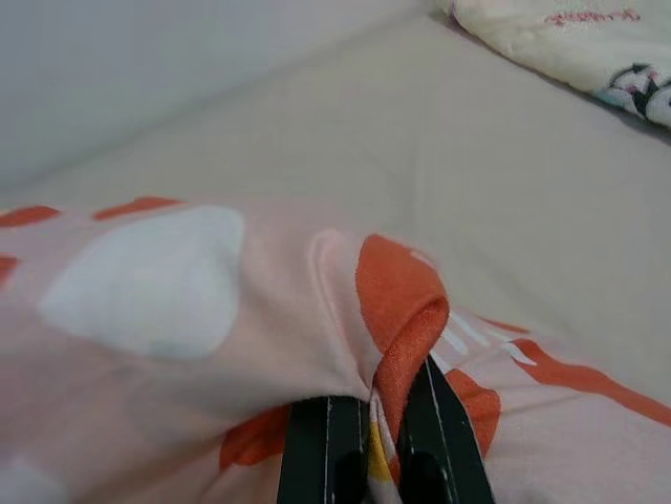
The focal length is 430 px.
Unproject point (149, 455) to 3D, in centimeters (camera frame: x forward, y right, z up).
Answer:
(8.8, -3.8, -4.1)

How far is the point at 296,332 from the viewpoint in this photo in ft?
0.256

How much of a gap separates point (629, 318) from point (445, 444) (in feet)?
1.440

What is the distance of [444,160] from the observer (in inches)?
22.79

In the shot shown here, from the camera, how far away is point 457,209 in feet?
1.709

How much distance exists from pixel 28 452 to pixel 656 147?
69.5cm

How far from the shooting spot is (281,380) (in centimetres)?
7.7

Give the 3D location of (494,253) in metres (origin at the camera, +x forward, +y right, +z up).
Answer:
(0.477, 0.174, 0.001)

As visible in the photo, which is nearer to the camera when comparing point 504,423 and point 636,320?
point 504,423

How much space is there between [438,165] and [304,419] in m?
0.541

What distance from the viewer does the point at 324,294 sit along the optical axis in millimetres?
80

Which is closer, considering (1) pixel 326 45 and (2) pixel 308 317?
(2) pixel 308 317

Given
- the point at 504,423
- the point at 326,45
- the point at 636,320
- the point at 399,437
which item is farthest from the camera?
the point at 326,45

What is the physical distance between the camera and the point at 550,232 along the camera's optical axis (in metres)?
0.491

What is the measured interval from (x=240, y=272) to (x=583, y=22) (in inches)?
32.53

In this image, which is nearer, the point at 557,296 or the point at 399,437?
the point at 399,437

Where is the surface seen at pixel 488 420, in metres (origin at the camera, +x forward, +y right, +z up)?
(0.113, 0.040, -0.044)

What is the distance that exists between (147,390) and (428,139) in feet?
1.918

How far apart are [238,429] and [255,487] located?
0.040ft

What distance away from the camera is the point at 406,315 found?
0.249 ft

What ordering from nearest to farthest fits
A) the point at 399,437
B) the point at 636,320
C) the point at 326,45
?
1. the point at 399,437
2. the point at 636,320
3. the point at 326,45

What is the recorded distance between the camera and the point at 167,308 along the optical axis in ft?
0.285

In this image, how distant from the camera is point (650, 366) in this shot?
1.260 ft
